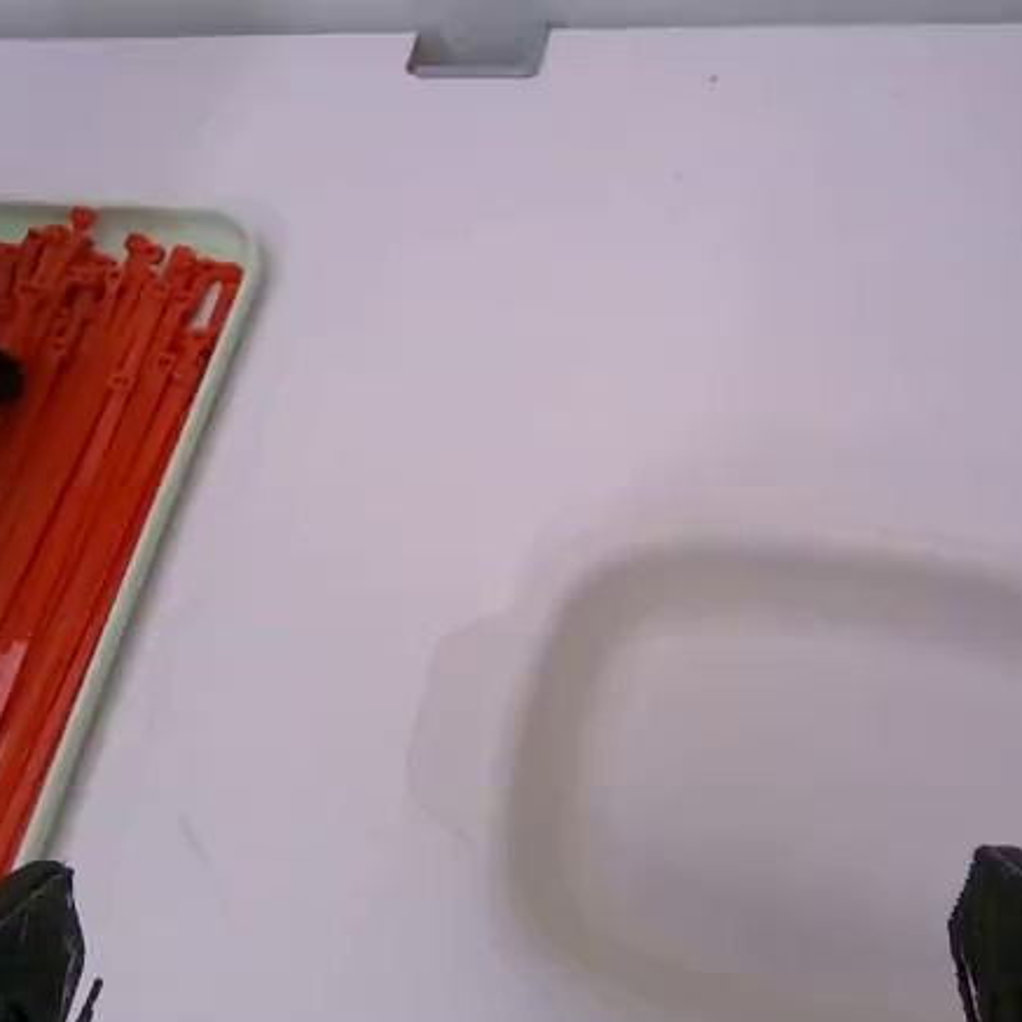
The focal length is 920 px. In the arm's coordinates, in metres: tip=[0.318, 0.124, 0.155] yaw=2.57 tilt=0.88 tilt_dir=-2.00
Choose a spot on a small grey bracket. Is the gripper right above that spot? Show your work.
Small grey bracket: at (478, 50)
Where the gripper would land: (636, 954)
Error right in the image ~ -0.052 m
Error up in the image ~ 0.393 m
Image right, in the arm's axes = (cos(yaw), sin(yaw)) = (cos(2.57), sin(2.57)) = (-0.841, 0.541)
Image up, in the arm's axes = (-sin(yaw), cos(yaw)) = (-0.541, -0.841)
Move = error right * image right + error up * image up = -0.052 * (-0.841, 0.541) + 0.393 * (-0.541, -0.841) = (-0.169, -0.359) m
New position = tip + move = (0.318, 0.124) + (-0.169, -0.359) = (0.149, -0.235) m
Distance to move = sqrt((-0.169)**2 + (-0.359)**2) = 0.397 m
Lined up (within 0.02 m)? 0.397 >= 0.02, so no
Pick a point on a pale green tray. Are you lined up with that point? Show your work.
Pale green tray: at (218, 351)
Where the gripper would land: (636, 954)
Error right in the image ~ -0.154 m
Error up in the image ~ 0.224 m
Image right, in the arm's axes = (cos(yaw), sin(yaw)) = (cos(2.57), sin(2.57)) = (-0.841, 0.541)
Image up, in the arm's axes = (-sin(yaw), cos(yaw)) = (-0.541, -0.841)
Move = error right * image right + error up * image up = -0.154 * (-0.841, 0.541) + 0.224 * (-0.541, -0.841) = (0.008, -0.272) m
New position = tip + move = (0.318, 0.124) + (0.008, -0.272) = (0.326, -0.148) m
Distance to move = sqrt(0.008**2 + (-0.272)**2) = 0.272 m
Lined up (within 0.02 m)? 0.272 >= 0.02, so no
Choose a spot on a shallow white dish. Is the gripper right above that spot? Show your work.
Shallow white dish: at (866, 775)
Where the gripper would land: (636, 954)
Error right in the image ~ 0.071 m
Error up in the image ~ 0.049 m
Image right, in the arm's axes = (cos(yaw), sin(yaw)) = (cos(2.57), sin(2.57)) = (-0.841, 0.541)
Image up, in the arm's axes = (-sin(yaw), cos(yaw)) = (-0.541, -0.841)
Move = error right * image right + error up * image up = 0.071 * (-0.841, 0.541) + 0.049 * (-0.541, -0.841) = (-0.086, -0.003) m
New position = tip + move = (0.318, 0.124) + (-0.086, -0.003) = (0.232, 0.121) m
Distance to move = sqrt((-0.086)**2 + (-0.003)**2) = 0.086 m
Lined up (within 0.02 m)? 0.086 >= 0.02, so no
